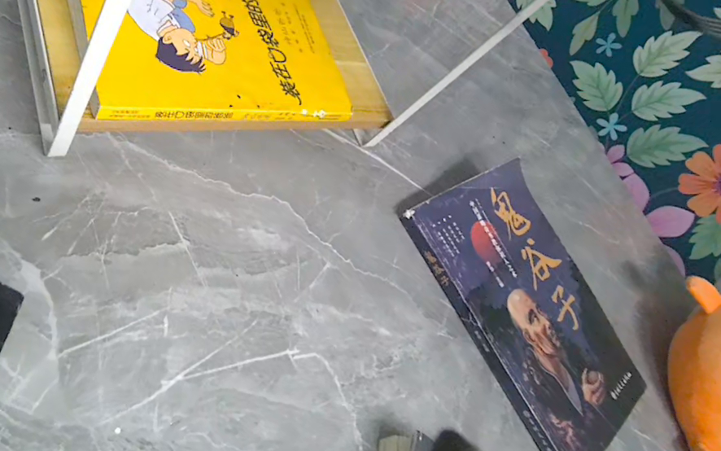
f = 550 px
the surface at 5,401–the surface at 718,137 distance: 32.4 inches
the surface at 178,405 distance from lens: 11.9 inches
the surface at 609,176 range from camera: 31.1 inches
distance from camera to the surface at 718,406: 23.9 inches
